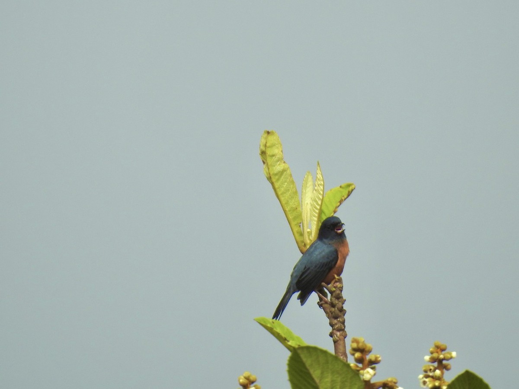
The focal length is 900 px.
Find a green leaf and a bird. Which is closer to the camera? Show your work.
Green leaf: at (282, 182), depth ≈ 81.9 cm
Bird: at (317, 263), depth ≈ 97.3 cm
Depths: 81.9 < 97.3
Answer: green leaf
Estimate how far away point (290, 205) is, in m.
0.824
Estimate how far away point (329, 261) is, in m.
1.014
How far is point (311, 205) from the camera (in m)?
0.832
